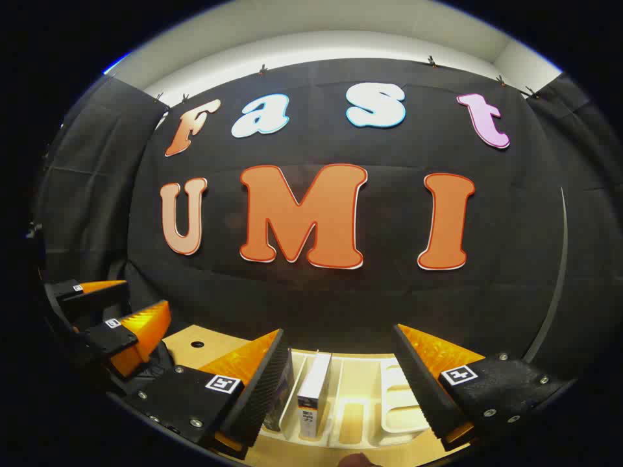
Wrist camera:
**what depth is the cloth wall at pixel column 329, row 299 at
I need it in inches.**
22.8

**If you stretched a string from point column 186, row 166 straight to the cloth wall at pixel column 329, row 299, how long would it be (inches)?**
29.3

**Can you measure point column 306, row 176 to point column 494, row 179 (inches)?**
23.6

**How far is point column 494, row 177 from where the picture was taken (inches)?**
17.3

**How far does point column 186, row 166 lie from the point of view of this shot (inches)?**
25.7

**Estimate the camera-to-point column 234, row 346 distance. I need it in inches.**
24.7

